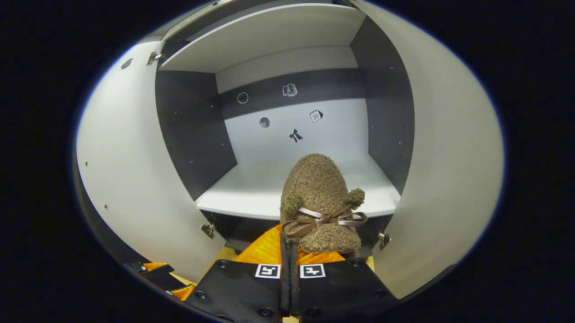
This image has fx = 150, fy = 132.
Report the depth value at point x=339, y=63. [centimetres] Format: JSON Answer: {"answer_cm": 31.3}
farther from camera: point x=322, y=259 or point x=281, y=134? Format: JSON Answer: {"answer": "point x=281, y=134"}
Tell me the distance from the camera to point x=223, y=159. [centimetres] Format: JSON Answer: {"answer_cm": 48.0}
i need the depth for point x=319, y=261
[centimetres] Format: JSON Answer: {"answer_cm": 7.5}
Who's closer to the camera, point x=204, y=99 or point x=295, y=178? Format: JSON Answer: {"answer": "point x=295, y=178"}
